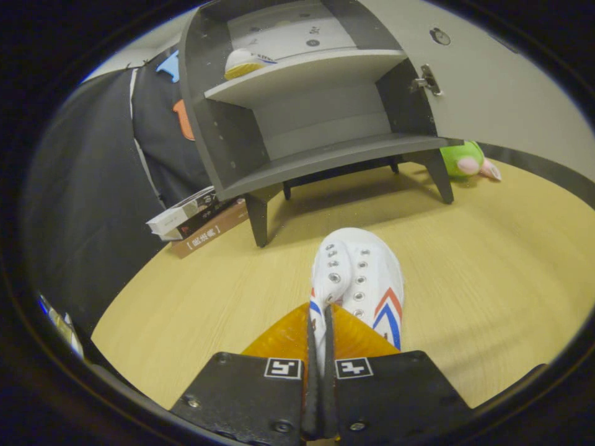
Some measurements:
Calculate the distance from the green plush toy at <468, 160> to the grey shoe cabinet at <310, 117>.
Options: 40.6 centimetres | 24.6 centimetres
40.6 centimetres
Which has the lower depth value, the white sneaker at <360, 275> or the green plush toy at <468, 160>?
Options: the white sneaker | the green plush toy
the white sneaker
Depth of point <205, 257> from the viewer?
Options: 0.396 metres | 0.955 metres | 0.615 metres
0.396 metres
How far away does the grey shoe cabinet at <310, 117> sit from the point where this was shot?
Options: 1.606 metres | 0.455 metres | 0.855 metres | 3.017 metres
0.455 metres
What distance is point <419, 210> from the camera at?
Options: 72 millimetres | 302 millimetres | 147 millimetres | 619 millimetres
302 millimetres
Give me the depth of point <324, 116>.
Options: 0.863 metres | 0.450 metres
0.450 metres
